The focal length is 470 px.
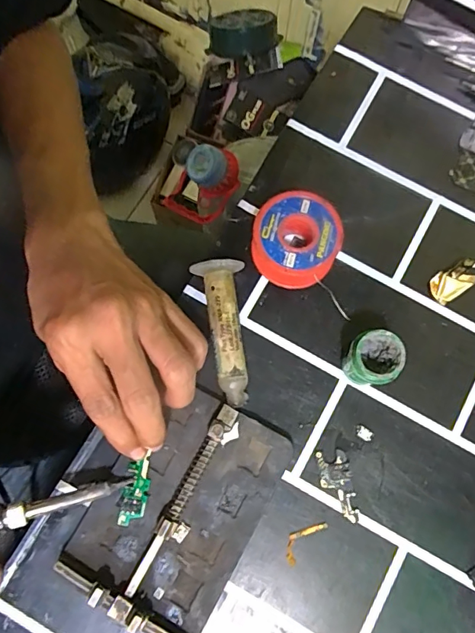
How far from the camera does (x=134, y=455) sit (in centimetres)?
26.2

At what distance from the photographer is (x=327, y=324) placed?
0.297 meters

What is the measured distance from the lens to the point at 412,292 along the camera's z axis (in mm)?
305

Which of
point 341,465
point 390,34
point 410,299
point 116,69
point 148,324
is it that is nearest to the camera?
point 148,324

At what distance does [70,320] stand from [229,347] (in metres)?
0.091

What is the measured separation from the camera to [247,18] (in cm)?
109.2

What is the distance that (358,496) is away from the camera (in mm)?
271

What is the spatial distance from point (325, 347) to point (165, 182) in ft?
2.740

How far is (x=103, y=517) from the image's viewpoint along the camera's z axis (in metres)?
0.261

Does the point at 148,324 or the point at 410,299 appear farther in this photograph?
the point at 410,299

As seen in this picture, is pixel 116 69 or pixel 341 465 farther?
pixel 116 69

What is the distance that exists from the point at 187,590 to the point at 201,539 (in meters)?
0.027

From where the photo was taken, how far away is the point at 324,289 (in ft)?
0.989

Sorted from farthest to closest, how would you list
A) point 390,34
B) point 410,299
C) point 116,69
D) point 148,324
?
1. point 116,69
2. point 390,34
3. point 410,299
4. point 148,324

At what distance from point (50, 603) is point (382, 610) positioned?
0.621ft

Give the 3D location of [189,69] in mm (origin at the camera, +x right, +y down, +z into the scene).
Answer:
(-116, -600, 1175)

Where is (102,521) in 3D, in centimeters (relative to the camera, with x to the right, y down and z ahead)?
(-7.7, 11.8, 26.0)

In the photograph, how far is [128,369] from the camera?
232 millimetres

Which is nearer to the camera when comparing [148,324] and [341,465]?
[148,324]

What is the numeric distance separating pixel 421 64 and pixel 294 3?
87.0 cm

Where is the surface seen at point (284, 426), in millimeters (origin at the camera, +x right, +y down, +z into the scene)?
(29, 68, 283)

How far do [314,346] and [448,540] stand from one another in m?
0.140

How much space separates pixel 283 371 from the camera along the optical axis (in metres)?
0.291
